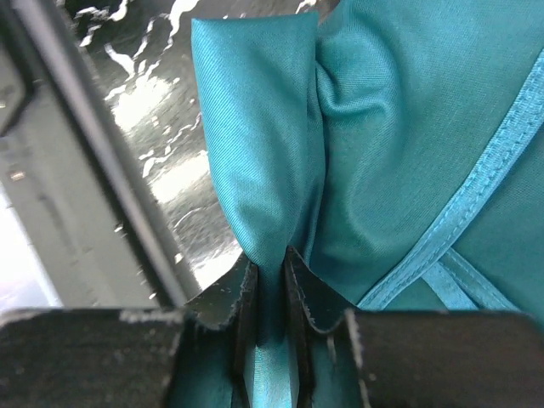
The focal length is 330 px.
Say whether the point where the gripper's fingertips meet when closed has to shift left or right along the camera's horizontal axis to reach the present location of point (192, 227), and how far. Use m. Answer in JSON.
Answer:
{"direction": "left", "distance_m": 0.044}

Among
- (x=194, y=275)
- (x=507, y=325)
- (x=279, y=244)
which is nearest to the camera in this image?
(x=507, y=325)

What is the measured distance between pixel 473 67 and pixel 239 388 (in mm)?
114

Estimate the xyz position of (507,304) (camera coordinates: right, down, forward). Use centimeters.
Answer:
(8.3, 3.5, 11.8)

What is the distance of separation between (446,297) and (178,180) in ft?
0.455

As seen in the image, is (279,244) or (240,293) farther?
(279,244)

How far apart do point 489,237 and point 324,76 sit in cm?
8.2

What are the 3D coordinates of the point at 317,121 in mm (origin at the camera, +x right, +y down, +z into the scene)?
(16, -32, 125)

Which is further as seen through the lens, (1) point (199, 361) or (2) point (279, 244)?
(2) point (279, 244)

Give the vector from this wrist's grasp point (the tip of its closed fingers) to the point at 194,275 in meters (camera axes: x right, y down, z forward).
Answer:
(-0.046, 0.021, 0.046)

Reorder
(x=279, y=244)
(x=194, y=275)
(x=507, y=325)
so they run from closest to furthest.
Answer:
(x=507, y=325) < (x=279, y=244) < (x=194, y=275)

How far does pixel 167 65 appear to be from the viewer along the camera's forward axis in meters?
0.165

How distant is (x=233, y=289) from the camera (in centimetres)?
9.1

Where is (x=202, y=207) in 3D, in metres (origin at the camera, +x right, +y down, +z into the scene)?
(-0.039, 0.000, 0.178)

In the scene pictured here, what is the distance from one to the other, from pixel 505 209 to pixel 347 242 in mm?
55

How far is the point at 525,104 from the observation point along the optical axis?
102 mm

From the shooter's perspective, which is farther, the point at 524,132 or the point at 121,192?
the point at 121,192

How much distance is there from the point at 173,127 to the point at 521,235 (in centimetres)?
15.8

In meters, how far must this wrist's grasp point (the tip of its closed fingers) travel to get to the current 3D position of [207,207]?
0.047

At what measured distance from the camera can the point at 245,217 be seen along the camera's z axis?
10.8 centimetres

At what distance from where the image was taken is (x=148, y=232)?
20.7 cm

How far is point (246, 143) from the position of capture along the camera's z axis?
10.6 cm

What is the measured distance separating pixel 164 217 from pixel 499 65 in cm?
17.0

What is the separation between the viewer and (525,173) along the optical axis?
10.6cm

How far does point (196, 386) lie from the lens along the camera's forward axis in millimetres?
45

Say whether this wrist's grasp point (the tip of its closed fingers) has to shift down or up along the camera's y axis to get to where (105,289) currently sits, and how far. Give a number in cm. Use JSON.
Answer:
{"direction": "down", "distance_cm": 4.0}

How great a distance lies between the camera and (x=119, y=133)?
195 mm
